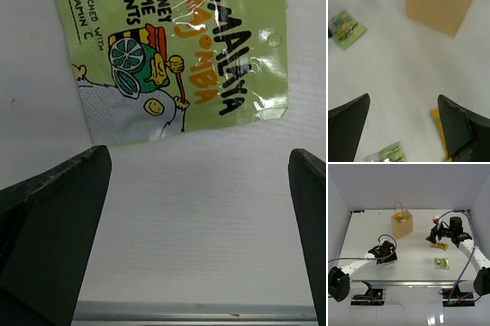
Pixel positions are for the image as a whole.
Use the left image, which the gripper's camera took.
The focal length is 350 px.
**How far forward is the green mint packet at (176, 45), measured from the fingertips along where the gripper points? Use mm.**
The green mint packet at (176, 45): 52 millimetres.

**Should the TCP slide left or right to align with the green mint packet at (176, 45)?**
left

